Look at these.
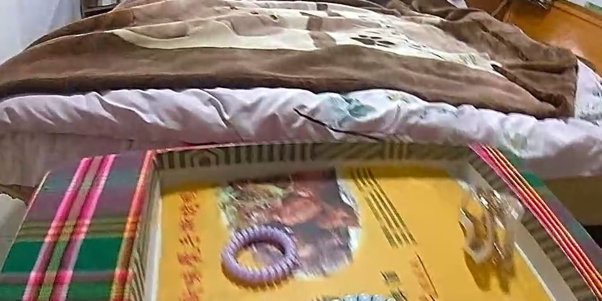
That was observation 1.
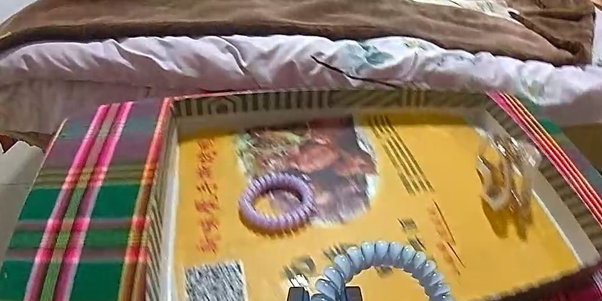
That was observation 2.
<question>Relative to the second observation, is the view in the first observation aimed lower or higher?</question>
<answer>Higher.</answer>
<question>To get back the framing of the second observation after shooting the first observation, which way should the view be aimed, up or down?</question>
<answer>Down.</answer>
